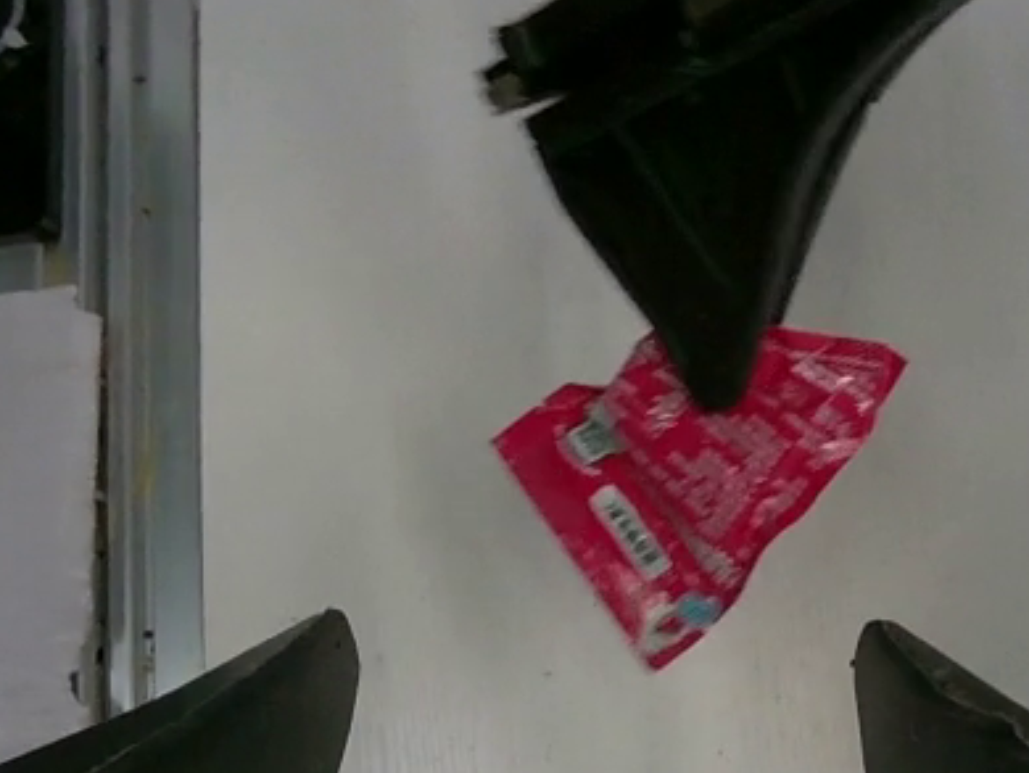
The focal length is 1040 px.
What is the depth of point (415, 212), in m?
0.44
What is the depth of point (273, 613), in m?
0.41
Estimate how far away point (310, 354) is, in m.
0.43
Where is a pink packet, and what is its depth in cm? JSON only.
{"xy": [666, 497], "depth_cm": 28.0}
